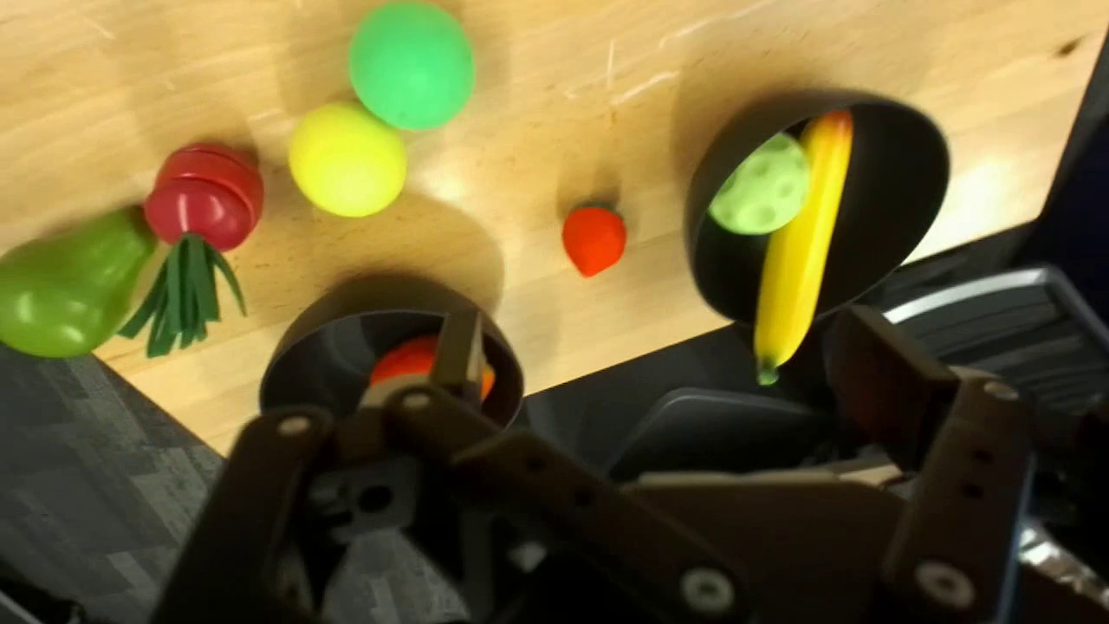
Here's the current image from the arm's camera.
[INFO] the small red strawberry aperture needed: 1.7 in
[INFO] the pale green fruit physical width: 2.3 in
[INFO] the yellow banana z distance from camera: 15.8 in
